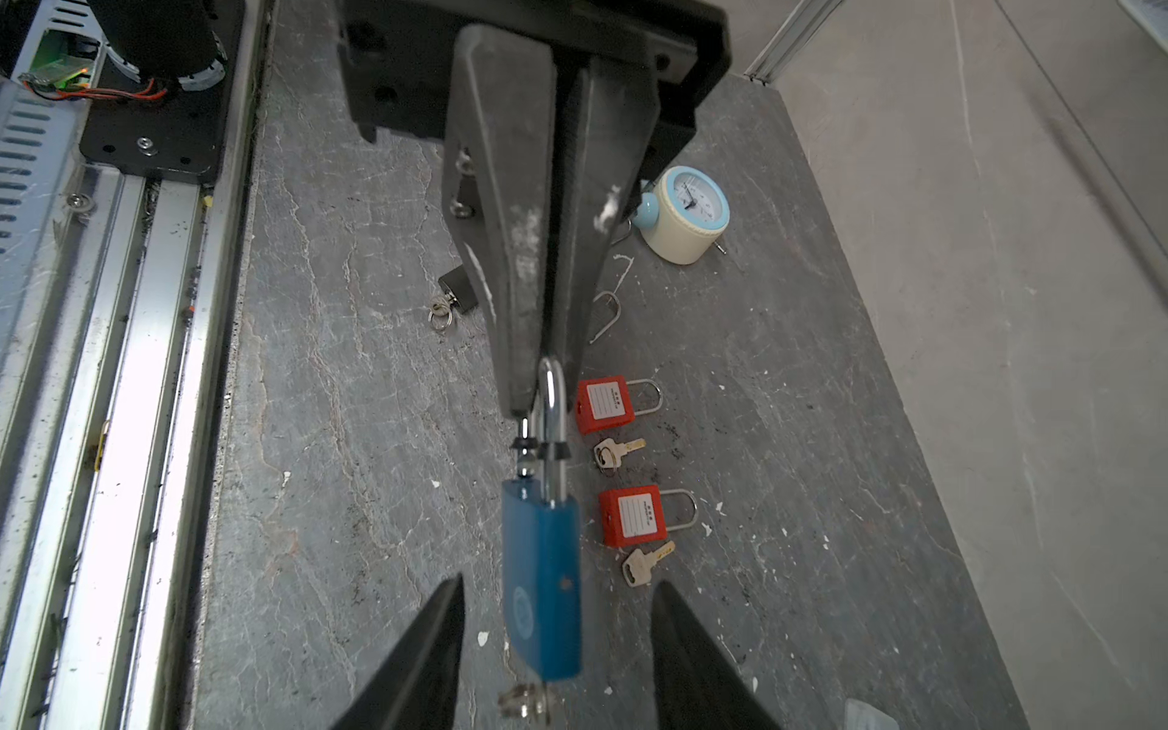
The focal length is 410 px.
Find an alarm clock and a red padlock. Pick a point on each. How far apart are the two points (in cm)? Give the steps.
Alarm clock: at (683, 211), depth: about 40.6 cm
Red padlock: at (630, 508), depth: about 31.6 cm
Difference across the image: about 25.4 cm
Depth difference = 40.6 - 31.6 = 9.0 cm
Distance = sqrt(difference across the image^2 + depth difference^2) = sqrt(25.4^2 + 9.0^2) = 26.9 cm
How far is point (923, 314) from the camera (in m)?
0.524
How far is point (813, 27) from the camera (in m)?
0.650
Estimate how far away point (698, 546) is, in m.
0.349
